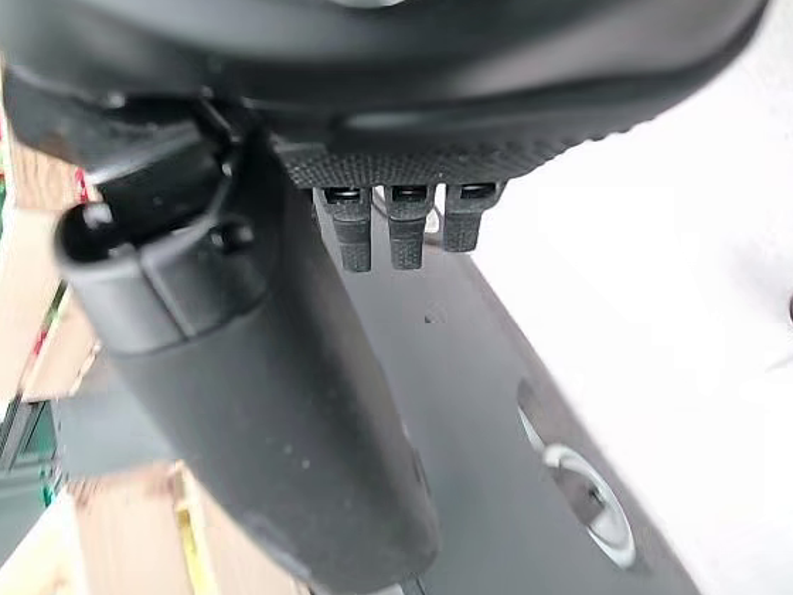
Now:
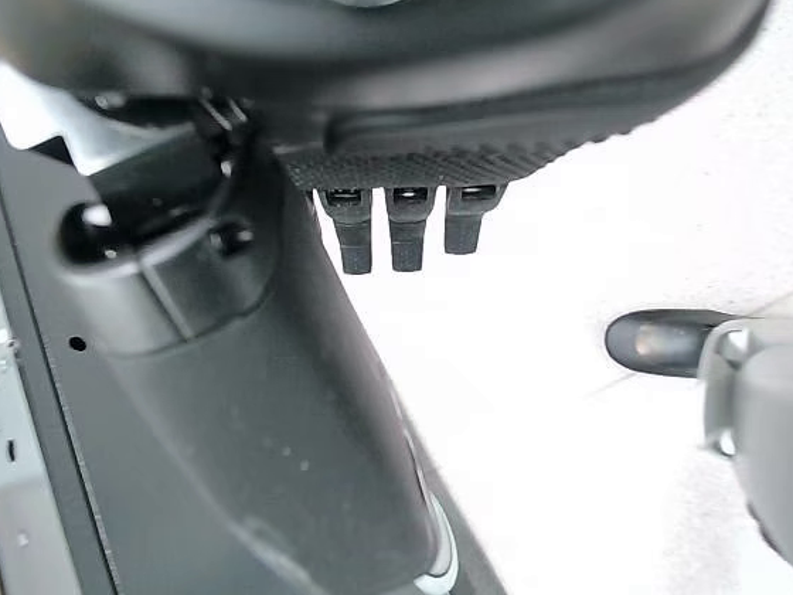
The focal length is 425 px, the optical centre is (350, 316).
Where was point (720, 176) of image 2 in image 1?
out of view
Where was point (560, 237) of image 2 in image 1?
[721, 184]
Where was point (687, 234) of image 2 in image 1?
out of view
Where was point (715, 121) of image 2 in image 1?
out of view
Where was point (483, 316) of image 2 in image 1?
[636, 274]
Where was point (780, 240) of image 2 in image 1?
out of view
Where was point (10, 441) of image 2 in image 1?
hidden
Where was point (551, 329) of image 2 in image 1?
[717, 280]
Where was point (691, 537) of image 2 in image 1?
out of view
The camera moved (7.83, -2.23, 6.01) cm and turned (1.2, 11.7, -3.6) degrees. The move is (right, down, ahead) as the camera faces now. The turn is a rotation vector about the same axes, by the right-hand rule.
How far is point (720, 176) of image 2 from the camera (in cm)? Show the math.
Match in image 1: out of view, so can't triangulate
Estimated depth ≈ 42.5 cm
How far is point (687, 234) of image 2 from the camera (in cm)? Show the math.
Match in image 1: out of view, so can't triangulate
Estimated depth ≈ 43.8 cm
